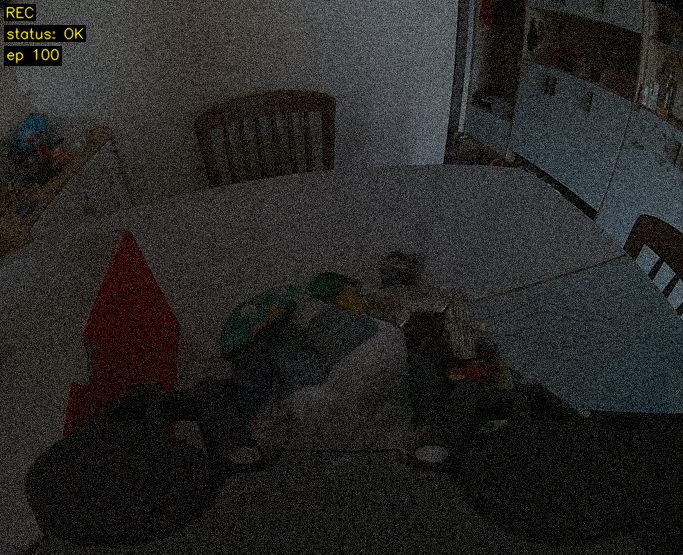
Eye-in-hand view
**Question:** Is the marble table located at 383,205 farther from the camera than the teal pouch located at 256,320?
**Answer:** yep

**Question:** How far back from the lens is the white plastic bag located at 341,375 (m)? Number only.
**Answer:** 0.114

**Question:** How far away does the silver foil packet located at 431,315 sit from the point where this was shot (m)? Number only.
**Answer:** 0.211

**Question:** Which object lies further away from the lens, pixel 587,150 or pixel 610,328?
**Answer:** pixel 587,150

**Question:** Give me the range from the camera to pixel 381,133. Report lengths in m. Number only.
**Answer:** 1.109

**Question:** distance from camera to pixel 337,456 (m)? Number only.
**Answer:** 0.060

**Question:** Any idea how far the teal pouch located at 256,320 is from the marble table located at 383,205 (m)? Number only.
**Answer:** 0.252

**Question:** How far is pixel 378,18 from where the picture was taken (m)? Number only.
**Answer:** 0.786

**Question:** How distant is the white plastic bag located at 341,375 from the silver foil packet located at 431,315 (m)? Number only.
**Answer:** 0.116

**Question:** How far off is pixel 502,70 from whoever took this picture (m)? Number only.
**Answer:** 2.117

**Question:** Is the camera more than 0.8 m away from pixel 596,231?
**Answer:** nope

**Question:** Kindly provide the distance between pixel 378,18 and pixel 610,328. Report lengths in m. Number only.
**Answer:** 1.091

